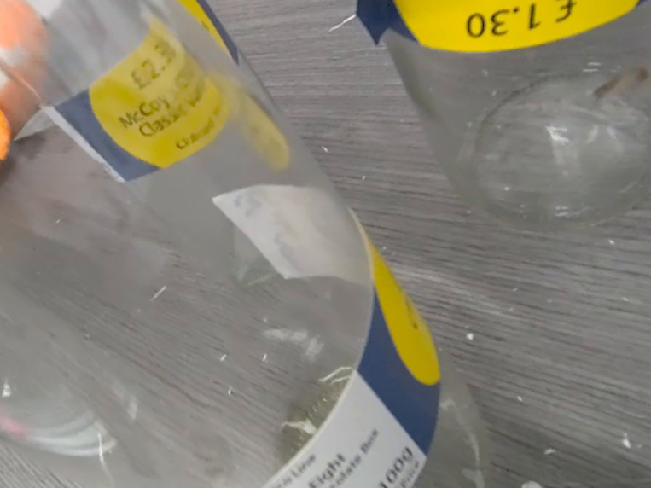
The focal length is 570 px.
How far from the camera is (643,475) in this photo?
0.164 metres

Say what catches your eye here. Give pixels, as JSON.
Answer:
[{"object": "bottle", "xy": [216, 357]}]

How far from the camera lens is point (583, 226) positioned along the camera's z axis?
20.0 centimetres

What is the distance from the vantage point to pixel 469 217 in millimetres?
222

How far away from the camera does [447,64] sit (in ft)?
0.478

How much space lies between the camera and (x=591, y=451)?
0.560 feet

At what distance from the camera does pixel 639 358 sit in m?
0.178

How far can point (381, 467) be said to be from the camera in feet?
0.371

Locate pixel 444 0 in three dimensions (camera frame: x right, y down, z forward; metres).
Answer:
(0.023, -0.048, 0.130)

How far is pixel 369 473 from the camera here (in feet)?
0.365

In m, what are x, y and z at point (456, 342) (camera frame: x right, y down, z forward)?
(0.040, 0.030, 0.201)
